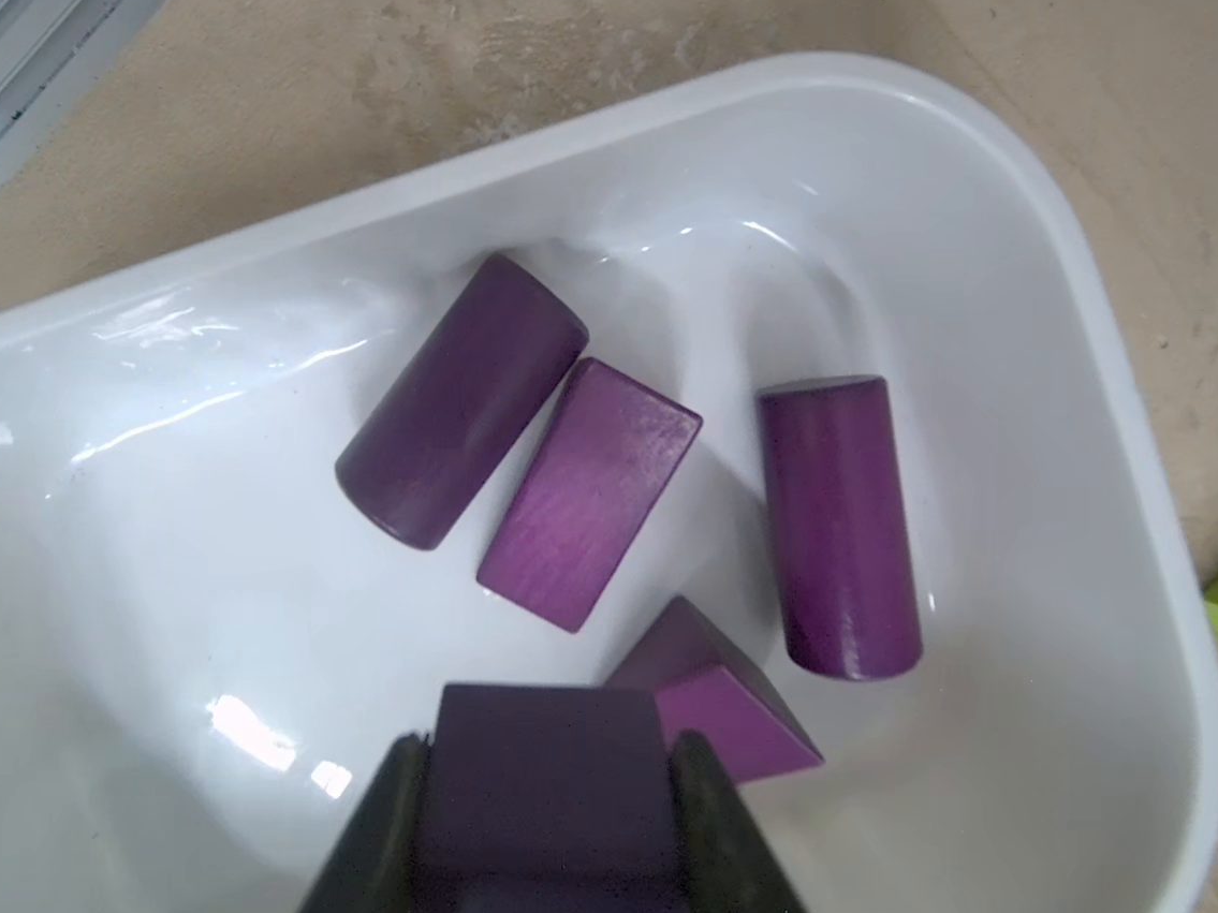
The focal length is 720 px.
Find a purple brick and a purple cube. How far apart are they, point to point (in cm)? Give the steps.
Purple brick: pixel (460, 405), depth ~ 15.3 cm
Purple cube: pixel (618, 436), depth ~ 16.1 cm
Gap in the image plane ~ 3.5 cm
Depth gap = 16.1 - 15.3 = 0.8 cm
Straight-line distance = sqrt(gap in the image plane**2 + depth gap**2) = sqrt(3.5**2 + 0.8**2) = 3.6 cm
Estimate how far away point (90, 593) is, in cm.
17.7
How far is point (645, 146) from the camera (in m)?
0.128
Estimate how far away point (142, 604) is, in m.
0.179
